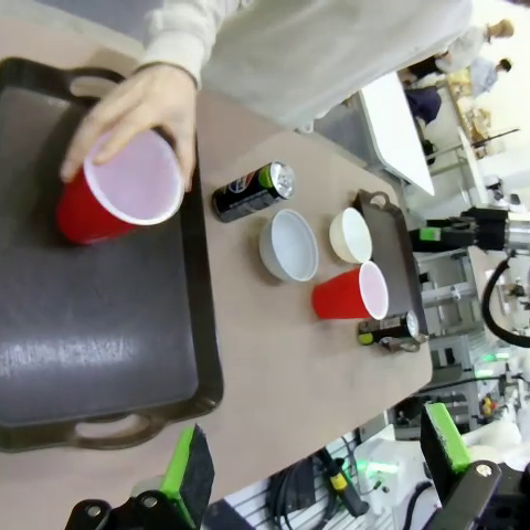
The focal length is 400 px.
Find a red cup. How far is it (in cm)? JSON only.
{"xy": [354, 295], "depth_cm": 62.4}
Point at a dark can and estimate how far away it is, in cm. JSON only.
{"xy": [266, 187], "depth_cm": 48.1}
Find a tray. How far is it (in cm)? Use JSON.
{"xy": [99, 331], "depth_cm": 36.5}
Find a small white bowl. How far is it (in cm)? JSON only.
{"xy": [288, 243], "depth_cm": 63.3}
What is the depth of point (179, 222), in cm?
48.2
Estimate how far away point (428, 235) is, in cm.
70.9
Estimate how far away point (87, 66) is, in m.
0.375
